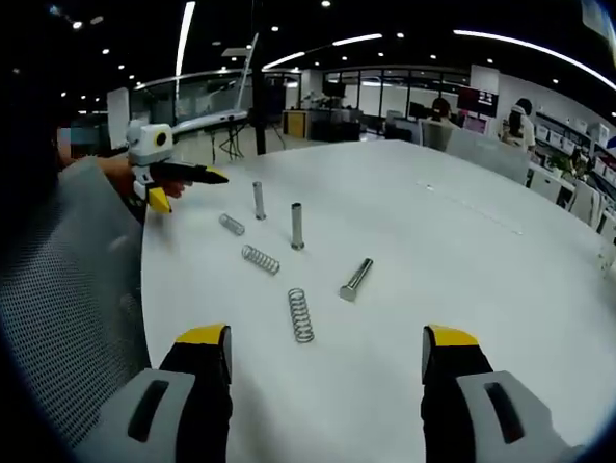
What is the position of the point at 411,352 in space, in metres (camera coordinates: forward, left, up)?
(0.148, -0.085, -0.100)

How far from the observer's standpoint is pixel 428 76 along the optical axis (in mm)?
3500

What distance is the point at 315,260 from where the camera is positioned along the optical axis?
9.95 inches

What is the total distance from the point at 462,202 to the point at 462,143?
0.836m

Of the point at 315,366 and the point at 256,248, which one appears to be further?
the point at 256,248

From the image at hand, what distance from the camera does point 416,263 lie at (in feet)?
0.796

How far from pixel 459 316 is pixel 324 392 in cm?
15.0

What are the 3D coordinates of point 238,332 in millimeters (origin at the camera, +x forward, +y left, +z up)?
(172, 62, -88)

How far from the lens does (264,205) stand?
0.379m

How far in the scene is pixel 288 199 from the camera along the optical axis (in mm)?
401

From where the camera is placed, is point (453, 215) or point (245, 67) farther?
point (245, 67)

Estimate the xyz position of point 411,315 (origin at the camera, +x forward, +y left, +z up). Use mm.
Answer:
(180, -97, -79)

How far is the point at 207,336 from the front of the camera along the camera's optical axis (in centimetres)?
7.4

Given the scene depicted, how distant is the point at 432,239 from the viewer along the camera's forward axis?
11.18 inches

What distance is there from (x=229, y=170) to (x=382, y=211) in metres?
0.443

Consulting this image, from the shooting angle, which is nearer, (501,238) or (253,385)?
(253,385)

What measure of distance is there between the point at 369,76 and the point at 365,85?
0.969 ft

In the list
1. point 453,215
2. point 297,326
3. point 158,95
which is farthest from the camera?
point 158,95

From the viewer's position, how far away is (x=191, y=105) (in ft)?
12.485

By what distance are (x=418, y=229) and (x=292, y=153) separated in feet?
1.787

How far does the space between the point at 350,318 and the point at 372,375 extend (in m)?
0.058

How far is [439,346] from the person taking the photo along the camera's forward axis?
64 mm

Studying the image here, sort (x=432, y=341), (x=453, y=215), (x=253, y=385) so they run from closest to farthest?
(x=432, y=341)
(x=253, y=385)
(x=453, y=215)
